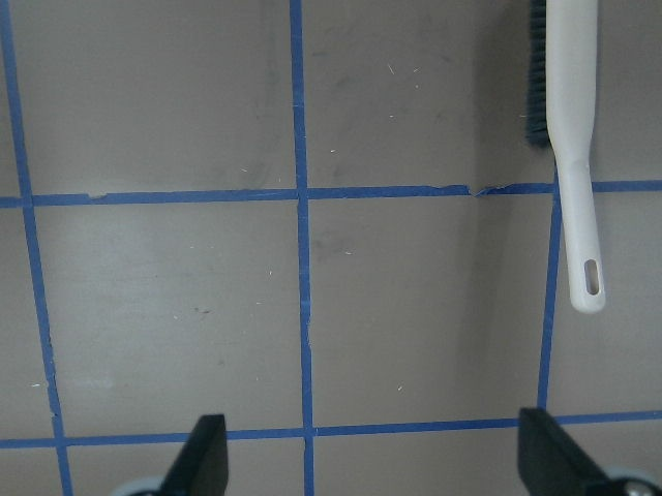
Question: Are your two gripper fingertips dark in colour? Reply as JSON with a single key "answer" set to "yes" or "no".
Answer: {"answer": "yes"}

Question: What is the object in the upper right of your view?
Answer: A white-handled brush

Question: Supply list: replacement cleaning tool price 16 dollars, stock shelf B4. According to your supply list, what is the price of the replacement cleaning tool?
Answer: The replacement cleaning tool costs 16 dollars.

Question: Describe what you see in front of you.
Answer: I see a flat grey surface marked with a grid of blue lines. A white brush with dark bristles lies at the upper right, partly cut off by the top edge. The dark tips of my gripper show at the bottom left and bottom right.

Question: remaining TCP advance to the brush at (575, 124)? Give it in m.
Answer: 0.231 m

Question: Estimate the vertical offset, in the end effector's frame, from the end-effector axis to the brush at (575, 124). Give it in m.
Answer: 0.133 m up

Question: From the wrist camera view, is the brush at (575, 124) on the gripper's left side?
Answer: no

